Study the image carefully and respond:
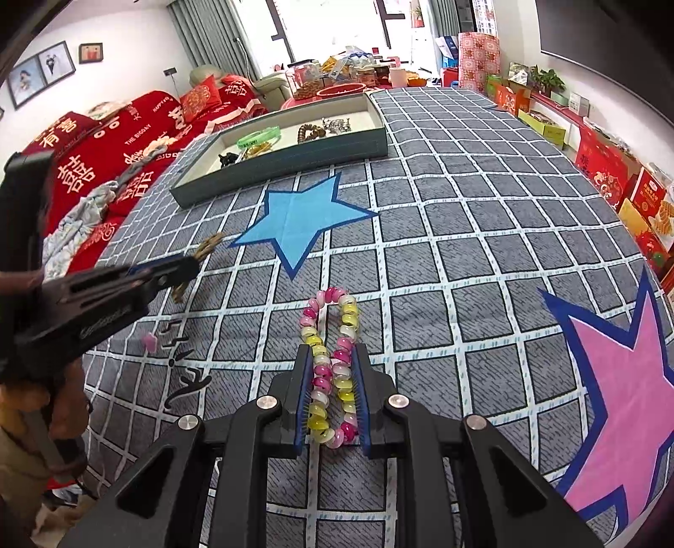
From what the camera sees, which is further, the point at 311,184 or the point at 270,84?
the point at 270,84

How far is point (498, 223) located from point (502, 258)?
0.04 meters

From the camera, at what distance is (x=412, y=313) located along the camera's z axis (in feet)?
0.48

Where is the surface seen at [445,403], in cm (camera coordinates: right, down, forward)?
(5.9, 5.8, 11.3)

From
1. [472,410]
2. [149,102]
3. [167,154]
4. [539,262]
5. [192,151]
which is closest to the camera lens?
[472,410]

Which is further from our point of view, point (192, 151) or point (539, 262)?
point (192, 151)

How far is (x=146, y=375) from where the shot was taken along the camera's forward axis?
0.541ft

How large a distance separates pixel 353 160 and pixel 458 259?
0.580ft

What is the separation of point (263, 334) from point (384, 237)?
11.1 cm

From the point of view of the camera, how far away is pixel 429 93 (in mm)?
408

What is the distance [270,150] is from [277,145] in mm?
15

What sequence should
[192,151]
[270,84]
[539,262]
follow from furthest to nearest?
[270,84] → [192,151] → [539,262]

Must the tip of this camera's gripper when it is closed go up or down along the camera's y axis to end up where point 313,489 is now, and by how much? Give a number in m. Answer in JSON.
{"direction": "down", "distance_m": 0.065}

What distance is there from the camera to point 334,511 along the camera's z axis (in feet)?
0.30

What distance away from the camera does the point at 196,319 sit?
18.6 cm

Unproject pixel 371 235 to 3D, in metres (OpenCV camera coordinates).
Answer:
(0.032, -0.040, 0.193)

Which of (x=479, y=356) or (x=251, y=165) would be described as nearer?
(x=479, y=356)

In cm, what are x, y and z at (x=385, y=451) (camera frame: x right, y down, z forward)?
(1.7, 4.8, 6.5)

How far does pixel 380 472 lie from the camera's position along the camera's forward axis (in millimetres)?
101

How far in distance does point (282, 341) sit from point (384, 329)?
6.3cm

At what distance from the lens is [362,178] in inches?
9.50

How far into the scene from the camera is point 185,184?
283 mm

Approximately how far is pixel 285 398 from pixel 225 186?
29.3 centimetres

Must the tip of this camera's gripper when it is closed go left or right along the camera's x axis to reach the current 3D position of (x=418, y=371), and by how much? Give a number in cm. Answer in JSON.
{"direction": "right", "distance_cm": 4.5}

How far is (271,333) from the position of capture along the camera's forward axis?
0.534 feet

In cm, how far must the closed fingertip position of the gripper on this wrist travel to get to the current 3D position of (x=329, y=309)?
4.1

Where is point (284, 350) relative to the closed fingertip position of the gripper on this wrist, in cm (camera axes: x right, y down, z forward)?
(-2.9, 0.1, 2.5)
